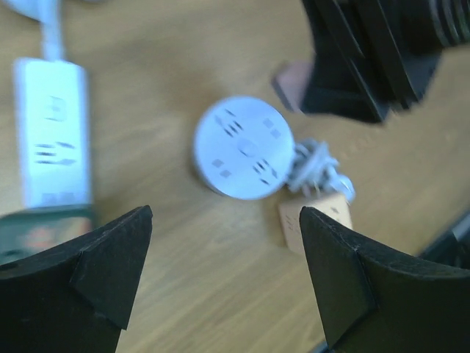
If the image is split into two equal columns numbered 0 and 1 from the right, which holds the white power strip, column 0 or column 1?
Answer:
column 1
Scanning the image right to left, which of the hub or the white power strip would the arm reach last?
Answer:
the white power strip
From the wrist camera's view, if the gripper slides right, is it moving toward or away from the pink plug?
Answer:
toward
